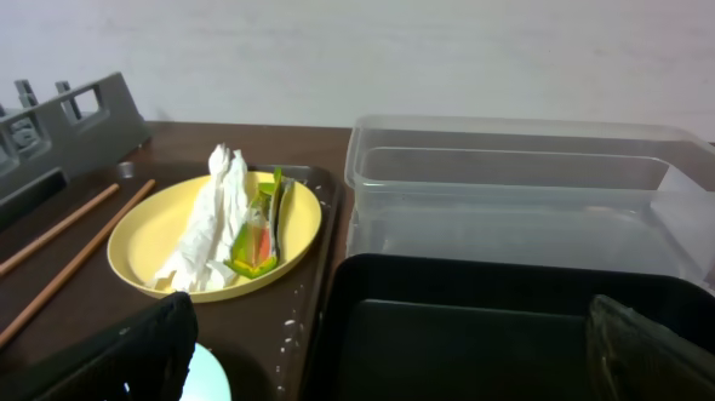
As the camera sees it, are both 'the gripper isn't left of the chopstick at pixel [87, 251]' and 'the chopstick at pixel [87, 251] isn't right of the gripper' true?
yes

Suppose the right side of the image were blacked out. Would the part of the yellow plate at pixel [147, 234] be hidden?
no

Coming at the chopstick at pixel [87, 251] from the side opposite the gripper: is that from the left or right in the image?
left

